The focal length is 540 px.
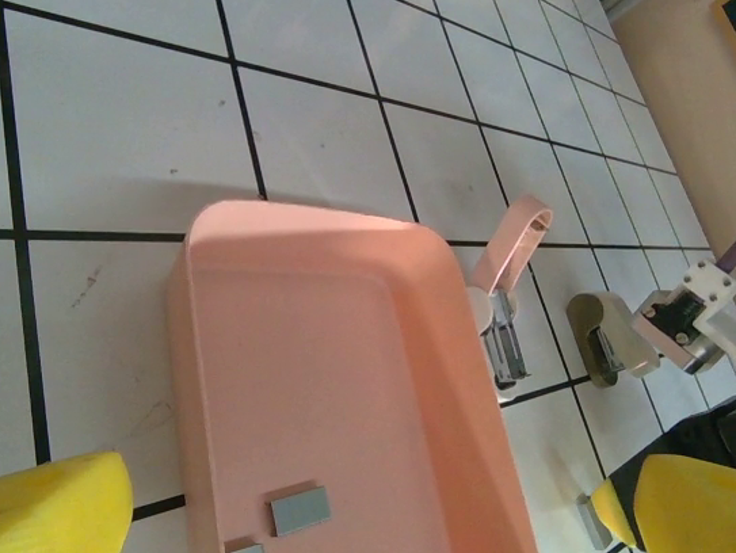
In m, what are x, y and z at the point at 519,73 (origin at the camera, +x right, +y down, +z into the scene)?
(0.137, -0.183, 0.484)

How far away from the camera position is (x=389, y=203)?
0.309m

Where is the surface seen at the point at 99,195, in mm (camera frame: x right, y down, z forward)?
(-104, -31, 208)

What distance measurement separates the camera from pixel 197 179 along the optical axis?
0.779 ft

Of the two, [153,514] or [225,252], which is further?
[225,252]

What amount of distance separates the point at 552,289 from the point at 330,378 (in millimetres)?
209

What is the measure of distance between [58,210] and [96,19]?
98mm

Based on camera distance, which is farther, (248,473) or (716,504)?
(248,473)

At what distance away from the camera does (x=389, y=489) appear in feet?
0.767

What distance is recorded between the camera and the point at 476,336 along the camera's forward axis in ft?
0.787

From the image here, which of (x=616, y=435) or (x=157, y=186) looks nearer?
(x=157, y=186)

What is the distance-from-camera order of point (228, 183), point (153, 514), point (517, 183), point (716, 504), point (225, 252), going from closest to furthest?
point (716, 504) → point (153, 514) → point (225, 252) → point (228, 183) → point (517, 183)

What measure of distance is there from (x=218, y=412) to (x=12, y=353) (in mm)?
71

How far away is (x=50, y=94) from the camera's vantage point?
8.33 inches

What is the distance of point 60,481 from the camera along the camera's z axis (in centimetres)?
7.8

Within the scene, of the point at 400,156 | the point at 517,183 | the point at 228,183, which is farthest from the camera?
the point at 517,183

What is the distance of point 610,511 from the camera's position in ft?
0.892

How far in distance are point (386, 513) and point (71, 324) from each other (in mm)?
146

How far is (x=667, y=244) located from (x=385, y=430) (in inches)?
17.35

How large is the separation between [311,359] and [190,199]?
0.086m

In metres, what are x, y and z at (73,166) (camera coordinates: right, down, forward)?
(-0.113, -0.042, 0.206)

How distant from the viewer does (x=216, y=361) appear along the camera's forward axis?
8.25 inches

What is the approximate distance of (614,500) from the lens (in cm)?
26.6
